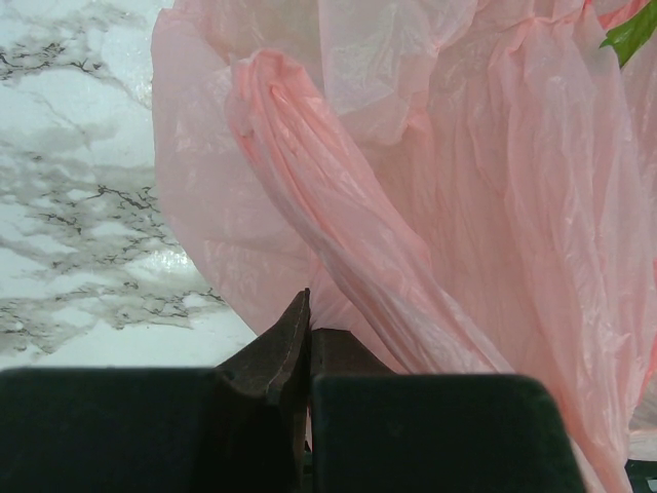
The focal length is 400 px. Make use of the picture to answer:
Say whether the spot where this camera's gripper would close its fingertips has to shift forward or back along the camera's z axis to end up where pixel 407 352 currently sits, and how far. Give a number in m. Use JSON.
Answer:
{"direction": "back", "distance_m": 0.031}

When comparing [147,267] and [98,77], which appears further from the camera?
[147,267]

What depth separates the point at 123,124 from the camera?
0.223m

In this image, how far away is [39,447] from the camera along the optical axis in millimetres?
29

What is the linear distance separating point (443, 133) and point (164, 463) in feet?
0.790

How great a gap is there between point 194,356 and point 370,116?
18.7cm

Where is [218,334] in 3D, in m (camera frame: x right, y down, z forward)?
(-0.074, 0.054, 0.263)

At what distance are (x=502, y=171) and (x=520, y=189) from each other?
1.5 centimetres

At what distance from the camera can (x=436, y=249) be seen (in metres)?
0.253

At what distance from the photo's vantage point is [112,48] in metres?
0.212

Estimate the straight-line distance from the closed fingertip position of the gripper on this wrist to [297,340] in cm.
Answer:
5.3

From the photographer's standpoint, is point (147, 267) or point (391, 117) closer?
point (391, 117)

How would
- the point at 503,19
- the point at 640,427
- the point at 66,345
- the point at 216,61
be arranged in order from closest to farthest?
the point at 216,61
the point at 503,19
the point at 66,345
the point at 640,427

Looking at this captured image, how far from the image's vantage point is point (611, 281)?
0.787 ft

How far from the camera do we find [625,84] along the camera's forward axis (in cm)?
24.4

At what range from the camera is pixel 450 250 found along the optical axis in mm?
253

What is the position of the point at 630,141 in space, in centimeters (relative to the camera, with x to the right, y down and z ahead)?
(18.1, -6.7, 24.1)

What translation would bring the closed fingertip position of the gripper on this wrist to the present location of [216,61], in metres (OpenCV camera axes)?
(-0.052, -0.115, 0.052)

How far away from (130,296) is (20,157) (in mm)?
97

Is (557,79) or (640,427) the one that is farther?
(640,427)

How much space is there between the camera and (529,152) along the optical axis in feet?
0.764

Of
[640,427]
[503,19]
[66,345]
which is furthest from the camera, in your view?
[640,427]

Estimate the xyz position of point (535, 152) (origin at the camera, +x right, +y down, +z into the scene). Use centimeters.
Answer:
(11.9, -5.7, 23.2)

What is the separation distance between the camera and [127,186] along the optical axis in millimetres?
231

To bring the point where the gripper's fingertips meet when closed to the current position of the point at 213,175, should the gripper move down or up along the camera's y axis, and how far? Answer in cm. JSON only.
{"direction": "up", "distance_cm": 5.7}

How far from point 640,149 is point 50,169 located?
0.359 meters

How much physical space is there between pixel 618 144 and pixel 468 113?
0.092 metres
